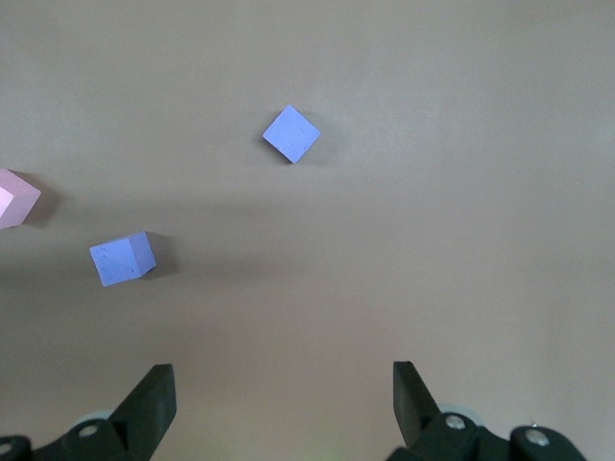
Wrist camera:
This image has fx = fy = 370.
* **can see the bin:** no
